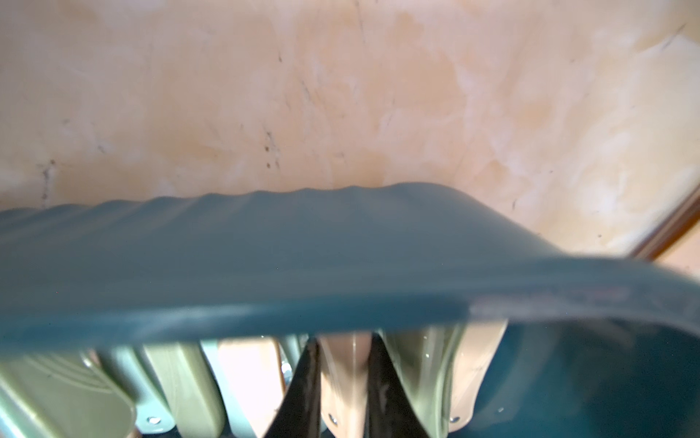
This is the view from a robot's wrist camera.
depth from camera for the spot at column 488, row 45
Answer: About 76 mm.
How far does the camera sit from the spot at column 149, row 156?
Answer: About 84 mm.
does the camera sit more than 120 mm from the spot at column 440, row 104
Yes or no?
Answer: No.
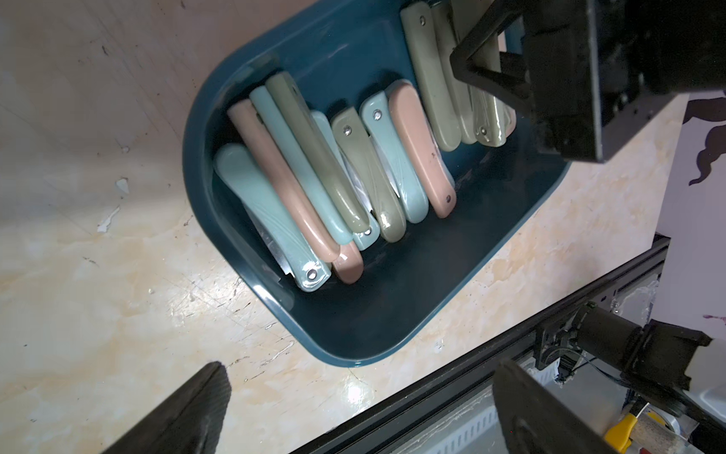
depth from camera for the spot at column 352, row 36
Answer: About 174 mm.
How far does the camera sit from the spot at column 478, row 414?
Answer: About 359 mm.
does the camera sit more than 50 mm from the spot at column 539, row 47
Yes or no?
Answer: Yes.
